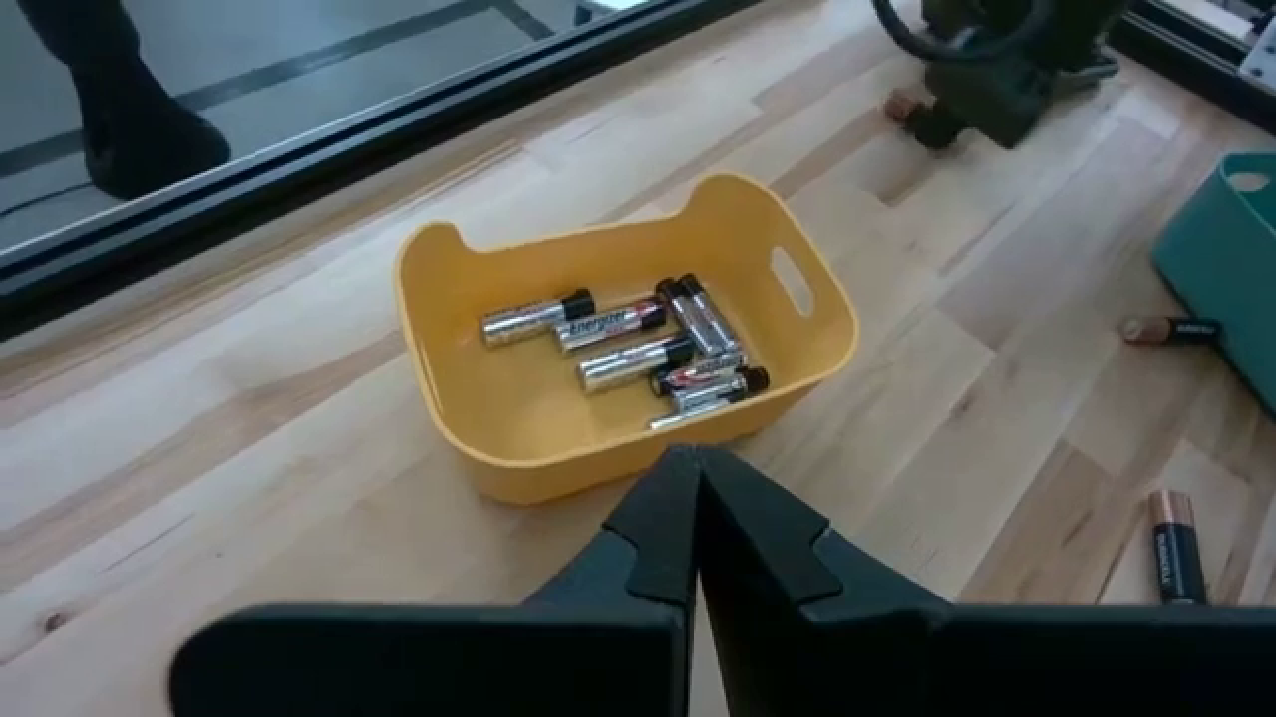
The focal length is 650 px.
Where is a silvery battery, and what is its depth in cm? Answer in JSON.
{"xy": [583, 331], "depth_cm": 26.9}
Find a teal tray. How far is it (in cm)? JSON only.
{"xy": [1217, 247], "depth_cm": 32.7}
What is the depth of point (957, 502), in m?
0.27
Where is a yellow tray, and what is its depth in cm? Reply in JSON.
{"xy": [547, 439], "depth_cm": 25.1}
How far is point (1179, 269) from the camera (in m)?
0.35
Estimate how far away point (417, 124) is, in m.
0.32
